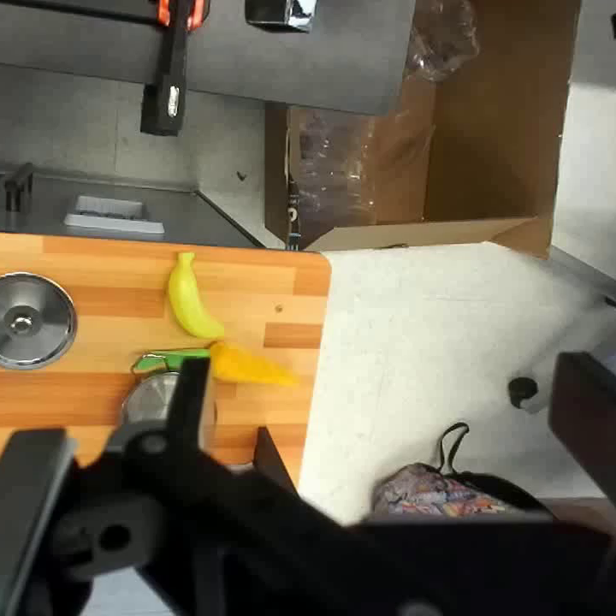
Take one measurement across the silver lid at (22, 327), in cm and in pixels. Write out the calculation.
True size ≈ 9.1 cm
Endpoints: (22, 272), (22, 369)
Size in the image = 369 - 272 = 97 px
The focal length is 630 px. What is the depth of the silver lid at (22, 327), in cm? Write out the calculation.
Distance = focal length * true size / size in the image = 630 * 9.1 / 97 = 59.1 cm
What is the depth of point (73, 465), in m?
0.110
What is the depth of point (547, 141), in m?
0.921
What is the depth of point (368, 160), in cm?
116.0
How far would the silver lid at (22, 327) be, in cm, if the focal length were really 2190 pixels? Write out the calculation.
Distance = focal length * true size / size in the image = 2190 * 9.1 / 97 = 205.5 cm
